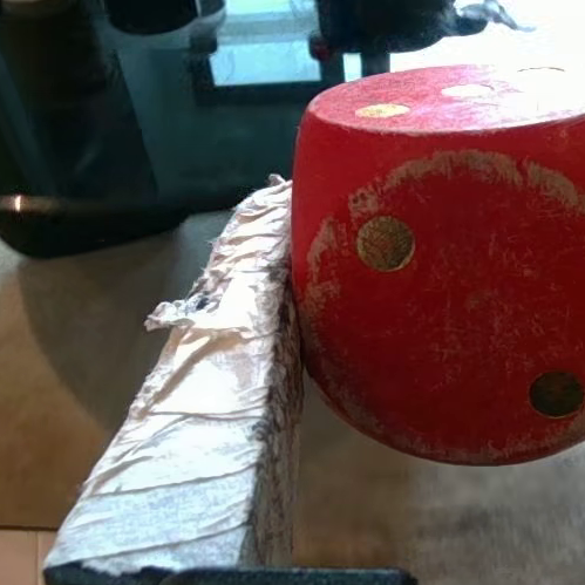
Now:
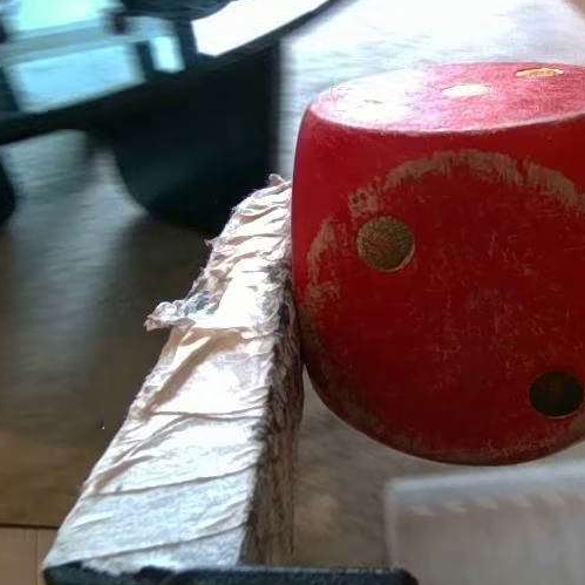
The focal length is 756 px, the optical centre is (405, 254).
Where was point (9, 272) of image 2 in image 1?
[171, 279]
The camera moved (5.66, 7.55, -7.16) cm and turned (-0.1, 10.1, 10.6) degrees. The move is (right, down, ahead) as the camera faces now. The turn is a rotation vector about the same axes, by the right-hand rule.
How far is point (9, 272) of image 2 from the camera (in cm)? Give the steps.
Match in image 1: (171, 279)
Lens distortion: small
Corrected for the turn = (171, 279) rotated by (0.1, -10.1, -10.6) degrees = (25, 338)
Shift in y = 338 − 272 = 66 px
Pixels from centre = 338 − 254 = 84 px
Depth = (focal length × move down − pixels from centre × move ahead) / shift = (756 × 7.55 − 84 × (-7.16)) / 66 = (5707.8 − (-601.44)) / 66 = 6309.24 / 66 = 95.6 cm
